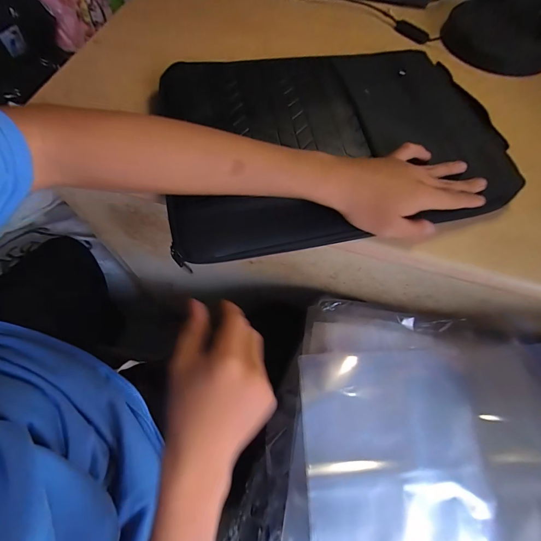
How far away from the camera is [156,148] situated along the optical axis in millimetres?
244

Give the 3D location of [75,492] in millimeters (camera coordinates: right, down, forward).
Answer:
(-159, 181, 249)

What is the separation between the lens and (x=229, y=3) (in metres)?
0.500

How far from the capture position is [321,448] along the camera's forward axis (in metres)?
0.352

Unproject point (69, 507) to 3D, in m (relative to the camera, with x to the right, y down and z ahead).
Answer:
(-0.156, 0.184, 0.236)

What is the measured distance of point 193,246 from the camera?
0.953 ft

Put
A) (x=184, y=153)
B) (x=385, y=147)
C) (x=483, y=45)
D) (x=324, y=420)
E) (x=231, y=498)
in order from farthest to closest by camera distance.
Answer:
(x=231, y=498), (x=483, y=45), (x=324, y=420), (x=385, y=147), (x=184, y=153)

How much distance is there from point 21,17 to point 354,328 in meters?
1.187

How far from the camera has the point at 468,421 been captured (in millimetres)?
370

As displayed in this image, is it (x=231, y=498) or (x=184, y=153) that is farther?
(x=231, y=498)

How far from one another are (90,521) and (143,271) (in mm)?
459

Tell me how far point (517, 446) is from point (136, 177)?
49.3 cm

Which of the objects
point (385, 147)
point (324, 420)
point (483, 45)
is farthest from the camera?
point (483, 45)

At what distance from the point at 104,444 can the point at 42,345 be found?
160mm

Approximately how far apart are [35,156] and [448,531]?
0.513m

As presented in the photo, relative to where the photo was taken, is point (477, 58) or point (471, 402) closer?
point (471, 402)

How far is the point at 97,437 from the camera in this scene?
0.322 metres

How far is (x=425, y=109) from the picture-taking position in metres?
0.373

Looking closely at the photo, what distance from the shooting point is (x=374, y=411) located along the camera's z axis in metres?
0.374

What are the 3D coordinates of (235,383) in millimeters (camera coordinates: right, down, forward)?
(-26, 83, 225)

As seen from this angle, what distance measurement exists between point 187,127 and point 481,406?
1.490 ft

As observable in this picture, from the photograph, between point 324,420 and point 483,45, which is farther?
point 483,45

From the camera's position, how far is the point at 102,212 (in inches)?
17.51
